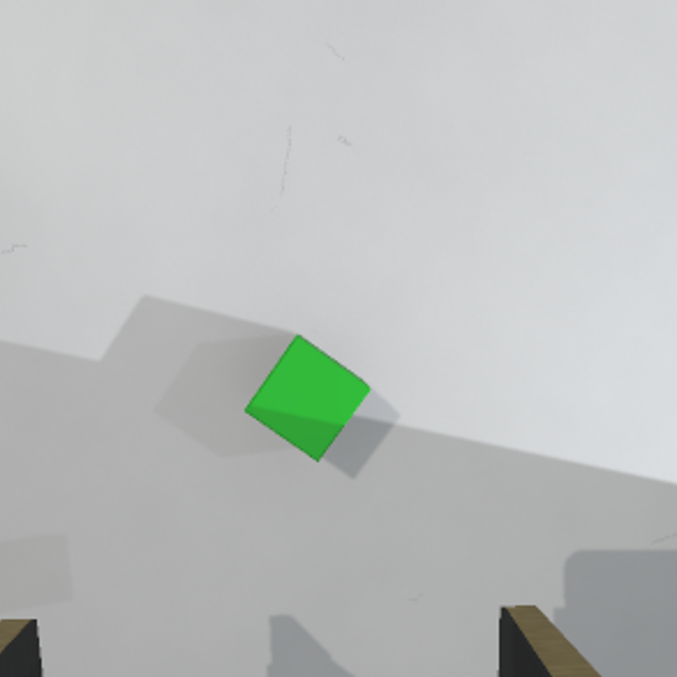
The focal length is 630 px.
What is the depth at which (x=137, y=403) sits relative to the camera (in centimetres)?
20.2

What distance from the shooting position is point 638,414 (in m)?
0.209

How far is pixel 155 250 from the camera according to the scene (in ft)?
0.658

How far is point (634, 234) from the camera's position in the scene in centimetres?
20.7

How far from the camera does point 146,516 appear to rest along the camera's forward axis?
20.3cm

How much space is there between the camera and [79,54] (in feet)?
0.651

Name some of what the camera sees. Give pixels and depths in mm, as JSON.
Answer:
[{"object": "cube", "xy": [308, 398], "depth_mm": 178}]

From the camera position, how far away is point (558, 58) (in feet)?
0.673
